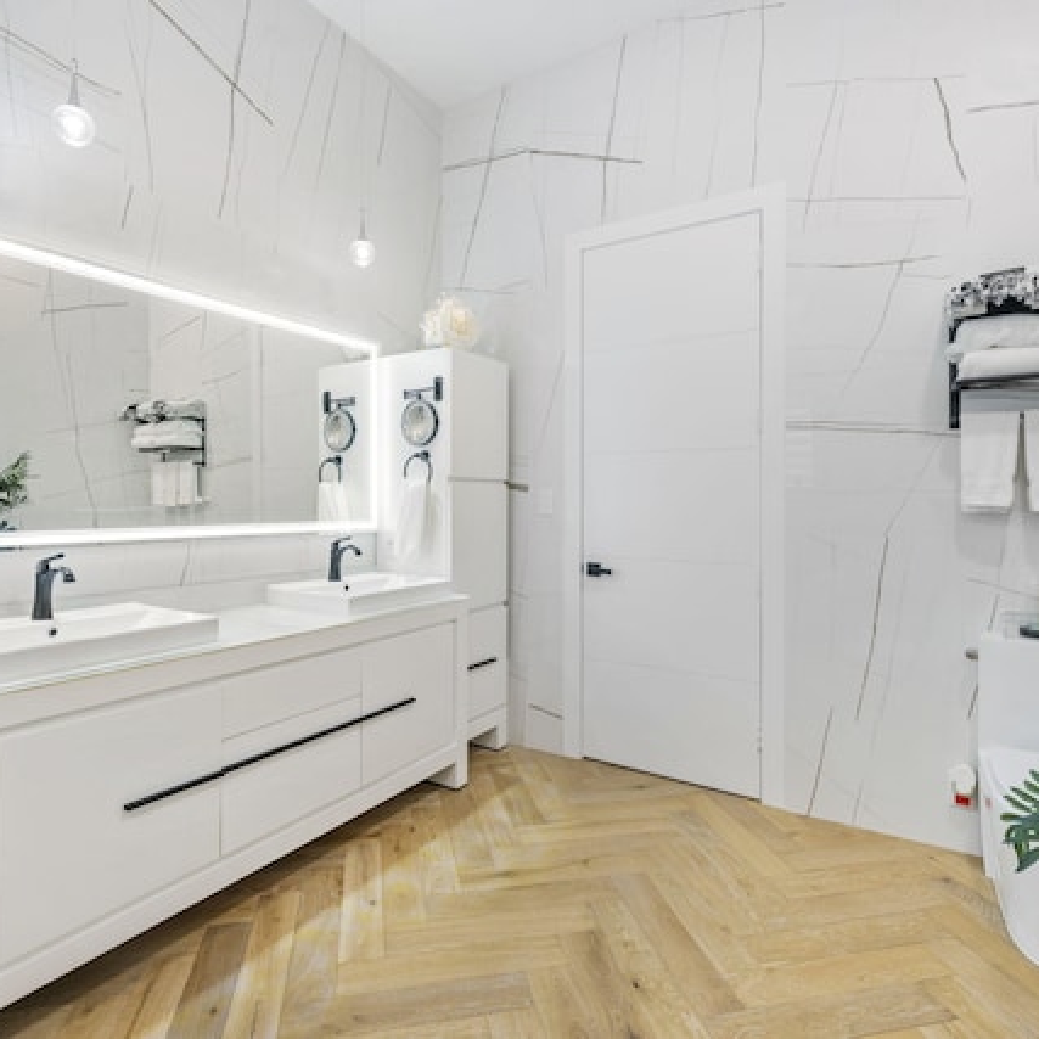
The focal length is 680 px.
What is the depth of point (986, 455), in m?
2.139
